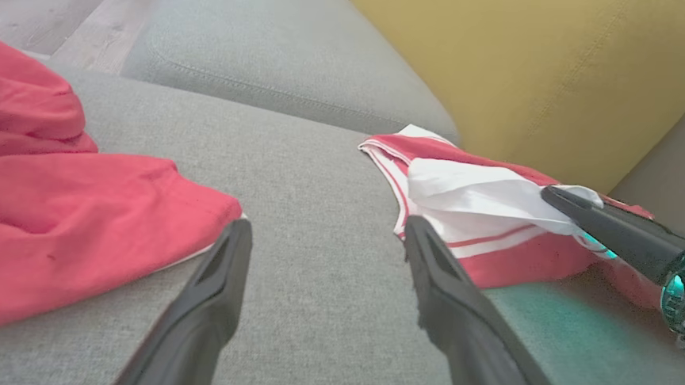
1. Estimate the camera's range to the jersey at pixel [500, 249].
About 0.287 meters from the camera.
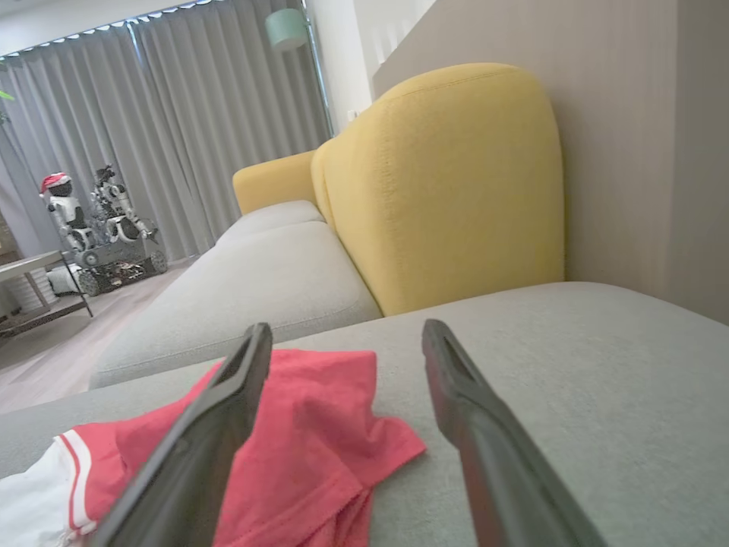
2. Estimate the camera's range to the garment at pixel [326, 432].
About 0.229 meters from the camera.
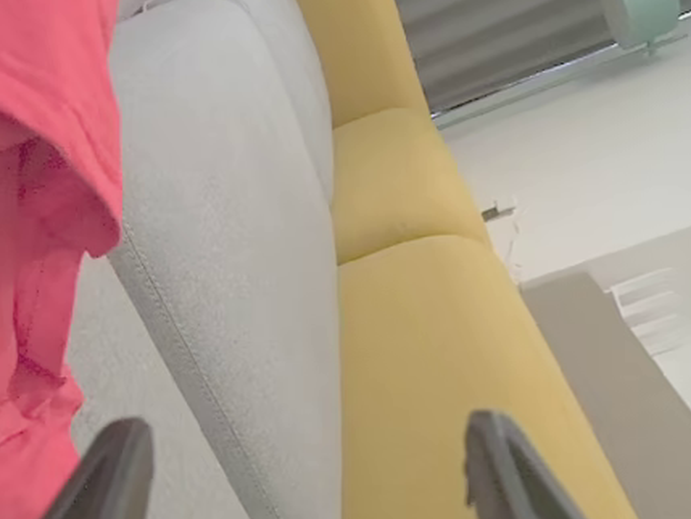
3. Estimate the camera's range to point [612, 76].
About 3.438 meters from the camera.
